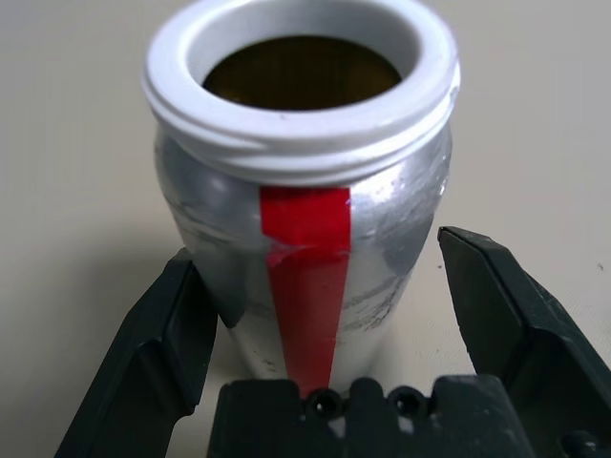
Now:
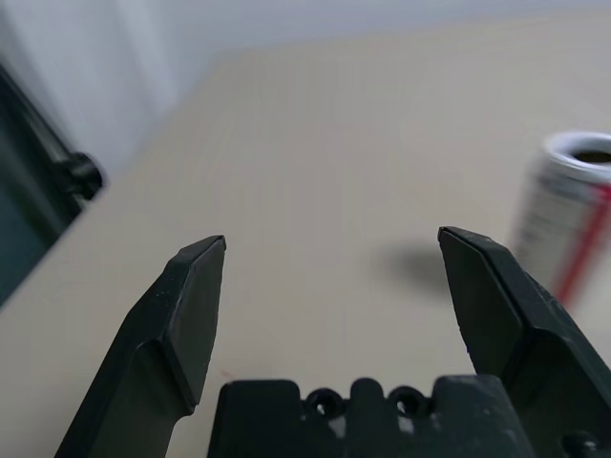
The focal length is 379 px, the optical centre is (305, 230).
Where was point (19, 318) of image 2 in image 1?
out of view
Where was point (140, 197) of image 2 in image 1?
out of view
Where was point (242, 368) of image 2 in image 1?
out of view
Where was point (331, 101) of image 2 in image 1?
out of view
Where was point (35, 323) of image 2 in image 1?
out of view
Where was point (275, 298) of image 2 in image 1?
out of view
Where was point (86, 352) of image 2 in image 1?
out of view
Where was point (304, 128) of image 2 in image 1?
out of view
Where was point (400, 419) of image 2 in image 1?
on the gripper
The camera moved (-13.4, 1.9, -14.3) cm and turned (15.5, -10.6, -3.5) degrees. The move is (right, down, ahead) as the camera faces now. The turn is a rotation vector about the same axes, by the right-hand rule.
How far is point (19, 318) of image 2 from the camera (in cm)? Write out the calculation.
Same point in image 1: out of view, so can't triangulate
Depth by eye ≈ 29.9 cm
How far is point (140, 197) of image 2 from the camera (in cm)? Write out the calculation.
Same point in image 1: out of view, so can't triangulate
Depth by eye ≈ 43.7 cm
